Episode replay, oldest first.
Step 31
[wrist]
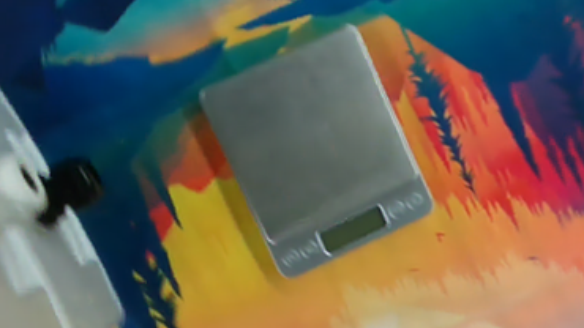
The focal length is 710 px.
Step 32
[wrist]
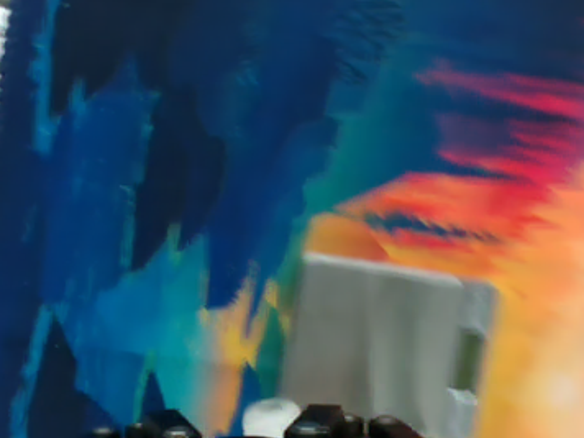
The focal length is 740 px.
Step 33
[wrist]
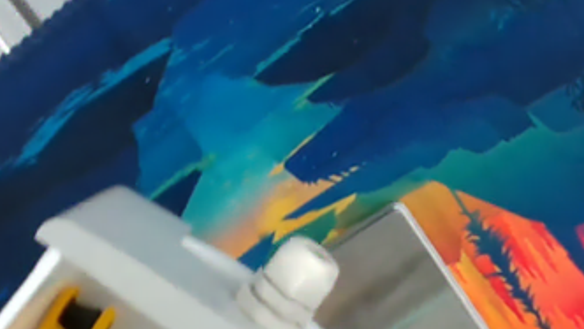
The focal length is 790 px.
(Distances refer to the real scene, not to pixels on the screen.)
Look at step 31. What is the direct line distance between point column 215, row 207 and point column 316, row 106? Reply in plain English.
The vector from point column 215, row 207 to point column 316, row 106 has a length of 8.1 cm.
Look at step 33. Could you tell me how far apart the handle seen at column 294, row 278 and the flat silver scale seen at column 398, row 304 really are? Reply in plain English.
The vector from the handle seen at column 294, row 278 to the flat silver scale seen at column 398, row 304 has a length of 16.1 cm.
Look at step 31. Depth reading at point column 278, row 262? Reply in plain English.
The estimated depth of point column 278, row 262 from the camera is 40.0 cm.
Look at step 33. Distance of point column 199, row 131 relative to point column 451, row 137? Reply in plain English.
The distance from point column 451, row 137 to point column 199, row 131 is 13.6 cm.
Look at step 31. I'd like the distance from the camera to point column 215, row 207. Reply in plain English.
Seen from the camera, point column 215, row 207 lies at a depth of 40.9 cm.
